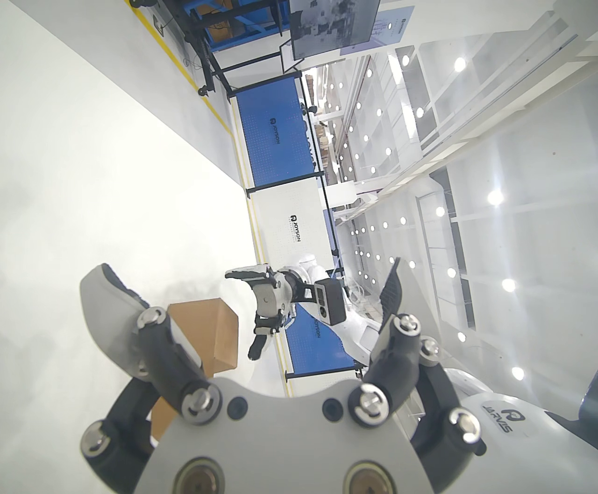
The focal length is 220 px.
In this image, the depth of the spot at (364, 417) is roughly 0.052 m.
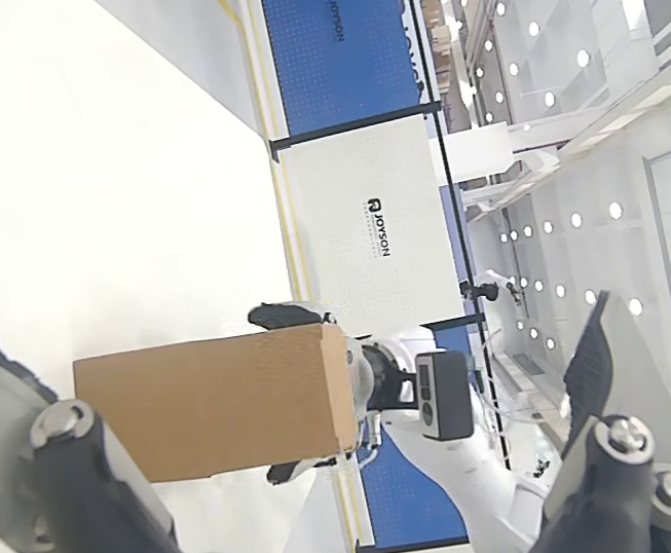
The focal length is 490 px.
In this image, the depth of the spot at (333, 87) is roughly 3.157 m.
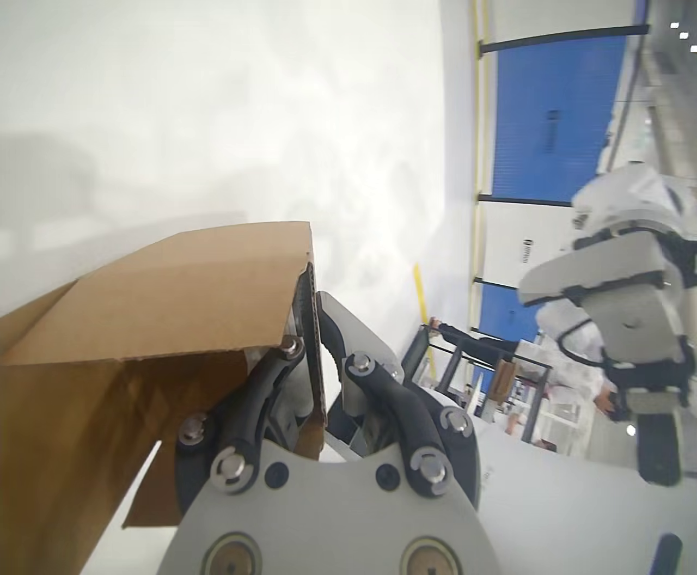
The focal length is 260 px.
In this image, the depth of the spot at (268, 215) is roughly 0.225 m.
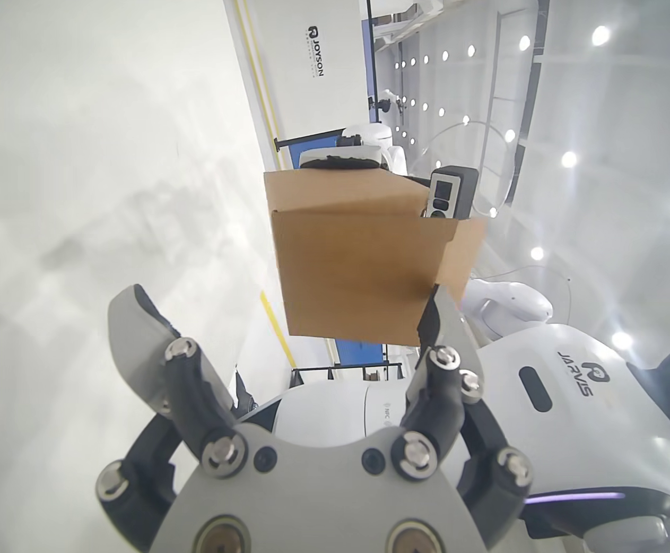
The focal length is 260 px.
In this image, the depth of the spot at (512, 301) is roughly 0.542 m.
